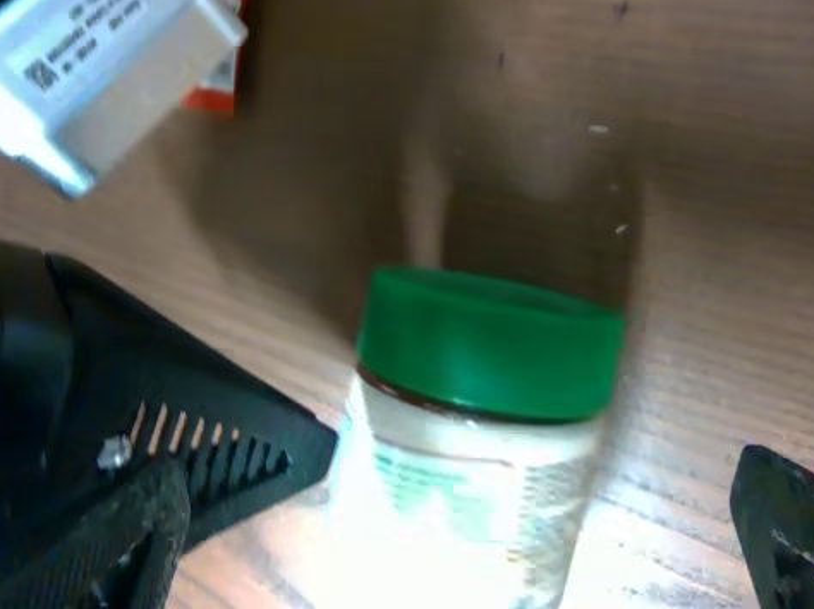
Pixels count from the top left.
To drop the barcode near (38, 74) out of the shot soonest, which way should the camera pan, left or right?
Right
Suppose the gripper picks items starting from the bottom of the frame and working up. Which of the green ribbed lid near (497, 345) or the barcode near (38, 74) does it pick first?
The green ribbed lid
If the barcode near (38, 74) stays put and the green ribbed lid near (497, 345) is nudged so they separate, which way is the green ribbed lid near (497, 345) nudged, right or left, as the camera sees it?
Right
